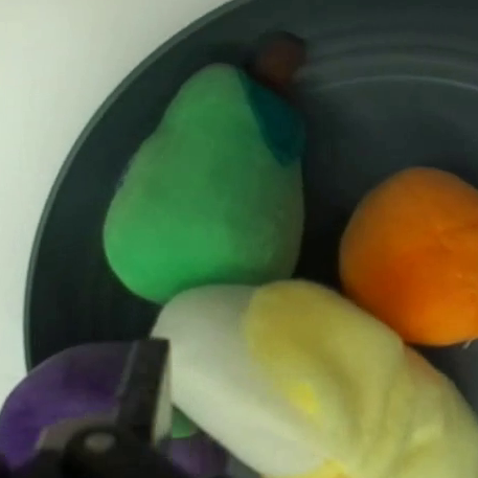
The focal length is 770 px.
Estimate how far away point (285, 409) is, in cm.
19.0
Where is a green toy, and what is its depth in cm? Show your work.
Location: (202, 229)
Edge pixels: (128, 169), (300, 169)
Size in pixels = 300 - 128 = 172 px
Physical size: about 5.1 cm
Depth = focal length * physical size / size in pixels = 770 * 5.1 / 172 = 22.8 cm
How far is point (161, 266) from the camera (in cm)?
21.8
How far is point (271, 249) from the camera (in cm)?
22.2
